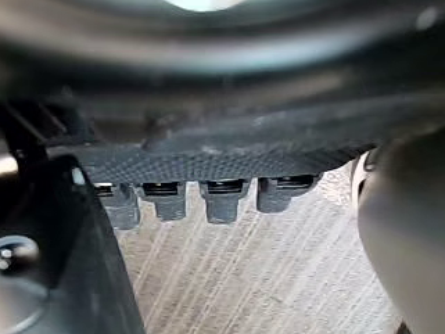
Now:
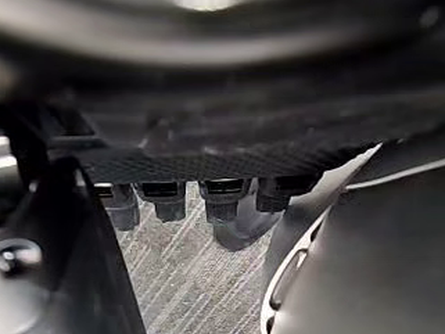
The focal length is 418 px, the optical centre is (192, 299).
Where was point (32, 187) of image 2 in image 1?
on the gripper
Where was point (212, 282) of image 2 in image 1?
out of view
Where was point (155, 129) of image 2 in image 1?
on the gripper
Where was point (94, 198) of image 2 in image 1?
on the gripper
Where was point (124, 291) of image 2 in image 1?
on the gripper
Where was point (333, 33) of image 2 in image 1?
on the gripper
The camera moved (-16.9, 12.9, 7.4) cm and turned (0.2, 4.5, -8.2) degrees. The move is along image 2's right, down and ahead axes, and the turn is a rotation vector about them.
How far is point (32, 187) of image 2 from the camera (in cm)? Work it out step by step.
Match in image 1: it moves with the camera, so can't triangulate
Depth by eye ≈ 4.8 cm
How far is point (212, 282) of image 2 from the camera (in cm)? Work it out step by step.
Match in image 1: out of view, so can't triangulate
Depth by eye ≈ 62.2 cm
